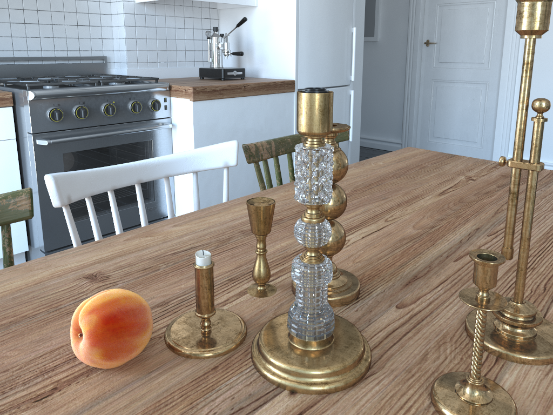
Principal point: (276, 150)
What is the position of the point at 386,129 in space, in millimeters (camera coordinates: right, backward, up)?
(1184, -5098, 223)

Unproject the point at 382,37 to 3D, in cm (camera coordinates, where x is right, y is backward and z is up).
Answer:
(111, -497, 119)

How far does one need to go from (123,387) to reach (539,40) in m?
4.37

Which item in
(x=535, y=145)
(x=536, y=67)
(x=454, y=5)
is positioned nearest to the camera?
(x=535, y=145)

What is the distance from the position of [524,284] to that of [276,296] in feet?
1.05

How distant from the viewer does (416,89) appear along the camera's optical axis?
15.7 feet

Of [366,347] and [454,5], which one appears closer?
[366,347]

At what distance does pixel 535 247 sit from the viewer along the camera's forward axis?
0.85m

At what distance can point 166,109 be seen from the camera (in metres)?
2.49

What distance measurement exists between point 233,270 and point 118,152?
1721 mm

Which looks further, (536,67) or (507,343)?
(536,67)

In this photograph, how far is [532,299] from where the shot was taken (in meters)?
0.68

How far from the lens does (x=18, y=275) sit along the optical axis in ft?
2.41

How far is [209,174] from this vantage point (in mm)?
2527

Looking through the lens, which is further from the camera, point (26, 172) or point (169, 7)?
point (169, 7)

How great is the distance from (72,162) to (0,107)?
37 centimetres

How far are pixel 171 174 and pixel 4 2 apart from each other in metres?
1.94

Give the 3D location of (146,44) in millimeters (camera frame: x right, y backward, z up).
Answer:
(-797, -2918, 651)

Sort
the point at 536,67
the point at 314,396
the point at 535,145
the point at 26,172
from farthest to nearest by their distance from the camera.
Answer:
the point at 536,67, the point at 26,172, the point at 535,145, the point at 314,396

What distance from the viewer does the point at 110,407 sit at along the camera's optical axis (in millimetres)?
471

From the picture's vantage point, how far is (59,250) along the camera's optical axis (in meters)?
2.17

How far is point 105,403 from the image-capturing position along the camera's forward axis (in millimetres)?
476

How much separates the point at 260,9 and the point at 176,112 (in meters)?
0.99
